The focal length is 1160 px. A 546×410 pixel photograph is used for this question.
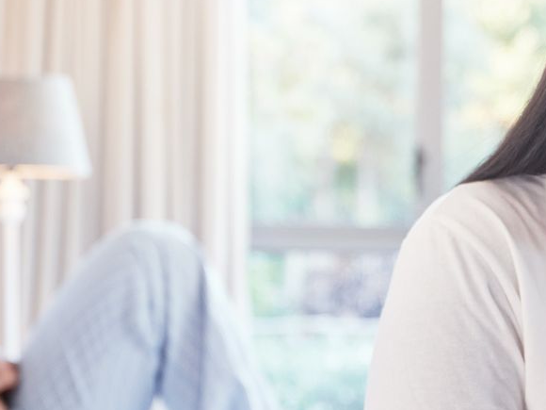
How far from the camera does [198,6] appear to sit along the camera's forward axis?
3.22m

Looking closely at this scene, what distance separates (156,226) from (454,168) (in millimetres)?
1360

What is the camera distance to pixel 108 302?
1.95 meters

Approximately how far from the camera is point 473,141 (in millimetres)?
3242

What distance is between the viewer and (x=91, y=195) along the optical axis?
328 centimetres

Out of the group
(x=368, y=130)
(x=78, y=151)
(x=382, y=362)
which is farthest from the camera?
(x=368, y=130)

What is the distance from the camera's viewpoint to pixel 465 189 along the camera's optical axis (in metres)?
0.88

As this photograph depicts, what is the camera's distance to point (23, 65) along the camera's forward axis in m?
3.25

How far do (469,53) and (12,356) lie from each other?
146 centimetres

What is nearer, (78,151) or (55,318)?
(55,318)

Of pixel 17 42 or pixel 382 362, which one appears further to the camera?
pixel 17 42

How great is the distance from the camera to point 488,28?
126 inches

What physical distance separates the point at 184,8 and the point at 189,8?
0.06 feet

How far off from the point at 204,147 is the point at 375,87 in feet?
1.69

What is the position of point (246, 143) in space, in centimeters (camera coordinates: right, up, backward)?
(-7, 17, -326)

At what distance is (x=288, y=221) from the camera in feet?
11.0

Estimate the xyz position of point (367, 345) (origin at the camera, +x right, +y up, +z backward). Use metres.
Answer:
(0.27, -0.40, -3.34)

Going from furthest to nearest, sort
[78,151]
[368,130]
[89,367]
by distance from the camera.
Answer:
[368,130]
[78,151]
[89,367]

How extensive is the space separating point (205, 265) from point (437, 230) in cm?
122

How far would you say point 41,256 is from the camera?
10.7 ft

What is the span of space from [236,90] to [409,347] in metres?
2.47

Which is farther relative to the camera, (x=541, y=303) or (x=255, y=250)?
(x=255, y=250)

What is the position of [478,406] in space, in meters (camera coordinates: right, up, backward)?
(0.14, -0.14, -0.78)
